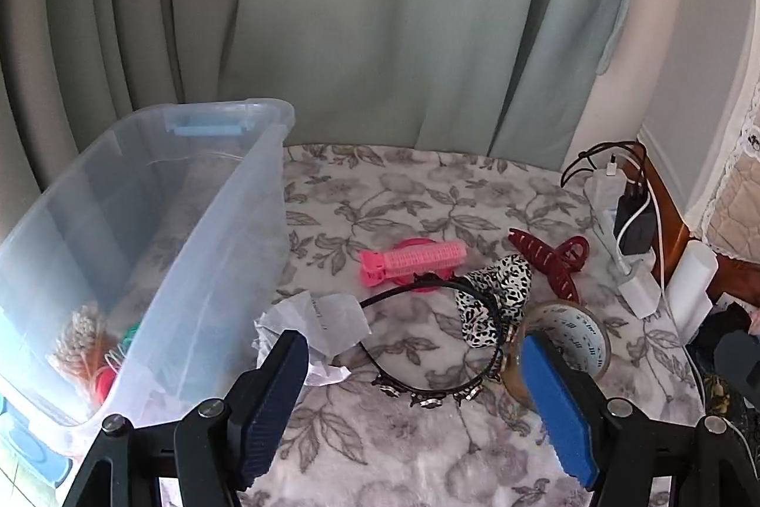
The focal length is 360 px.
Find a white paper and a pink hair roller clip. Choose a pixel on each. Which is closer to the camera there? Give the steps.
White paper: pixel (333, 324), depth ~ 25.5 cm
Pink hair roller clip: pixel (418, 258), depth ~ 35.3 cm
Comparison: 25.5 < 35.3
Closer: white paper
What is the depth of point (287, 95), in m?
0.456
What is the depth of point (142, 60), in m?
0.344
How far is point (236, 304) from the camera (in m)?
0.246
